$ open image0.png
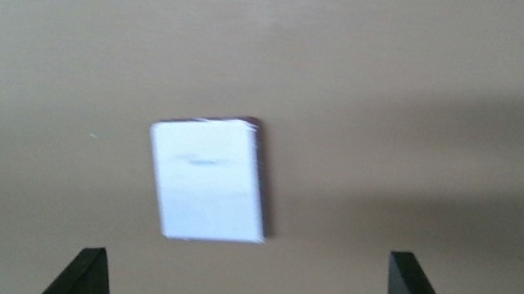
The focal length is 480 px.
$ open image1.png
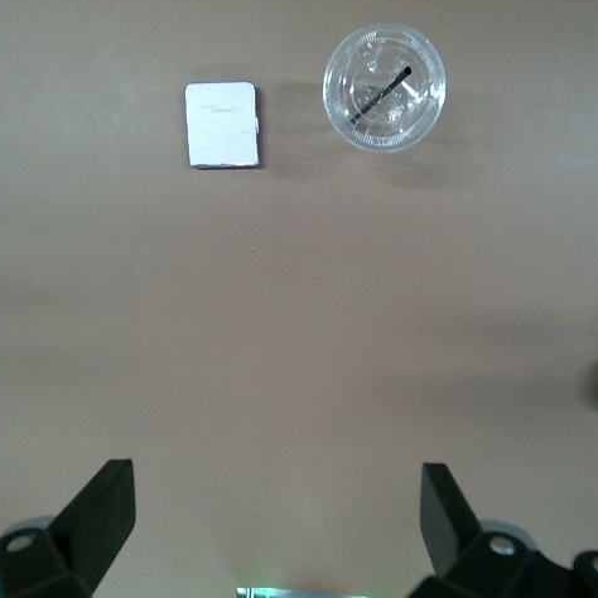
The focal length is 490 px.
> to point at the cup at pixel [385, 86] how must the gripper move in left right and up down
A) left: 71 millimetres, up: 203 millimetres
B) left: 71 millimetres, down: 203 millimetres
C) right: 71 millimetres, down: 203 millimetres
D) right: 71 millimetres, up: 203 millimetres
D
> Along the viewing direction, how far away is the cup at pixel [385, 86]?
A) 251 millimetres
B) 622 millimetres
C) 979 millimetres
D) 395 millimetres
D
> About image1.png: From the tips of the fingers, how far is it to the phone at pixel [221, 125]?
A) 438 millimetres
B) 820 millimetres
A
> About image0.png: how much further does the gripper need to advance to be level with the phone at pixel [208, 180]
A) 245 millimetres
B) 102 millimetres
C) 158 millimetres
C
